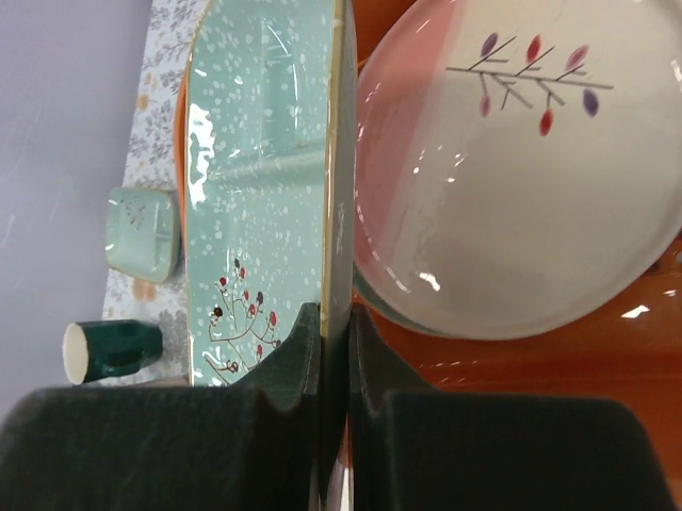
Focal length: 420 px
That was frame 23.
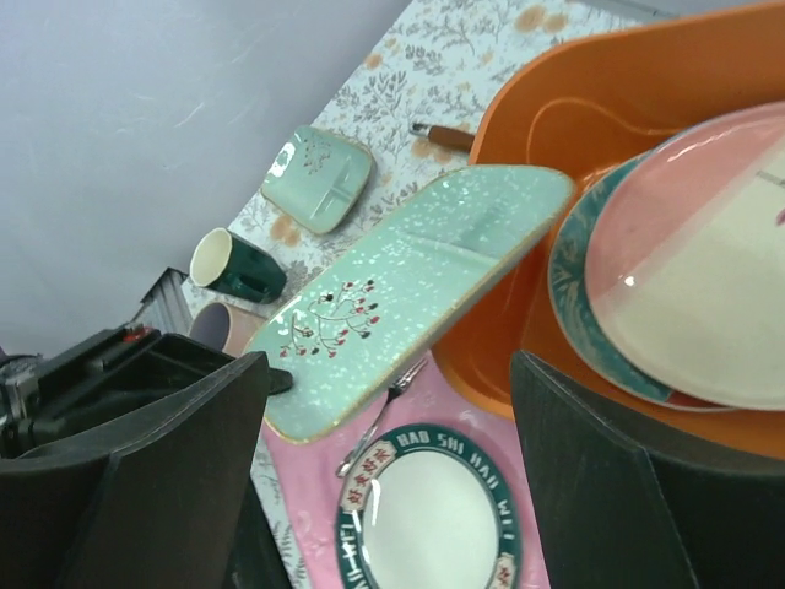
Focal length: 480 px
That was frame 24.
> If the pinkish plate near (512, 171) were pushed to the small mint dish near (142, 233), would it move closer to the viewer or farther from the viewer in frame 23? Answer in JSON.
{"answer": "farther"}
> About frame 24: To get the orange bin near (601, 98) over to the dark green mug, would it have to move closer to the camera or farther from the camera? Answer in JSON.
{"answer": "farther"}
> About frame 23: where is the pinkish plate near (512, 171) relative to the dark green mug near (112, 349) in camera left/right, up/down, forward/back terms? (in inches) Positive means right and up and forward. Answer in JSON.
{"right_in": 15.7, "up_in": 6.6, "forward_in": -13.3}
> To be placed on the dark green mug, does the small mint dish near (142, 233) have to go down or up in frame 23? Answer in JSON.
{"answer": "down"}
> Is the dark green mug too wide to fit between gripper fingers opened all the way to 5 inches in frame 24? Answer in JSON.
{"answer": false}
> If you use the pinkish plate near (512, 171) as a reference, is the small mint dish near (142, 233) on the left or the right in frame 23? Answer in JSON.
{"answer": "left"}
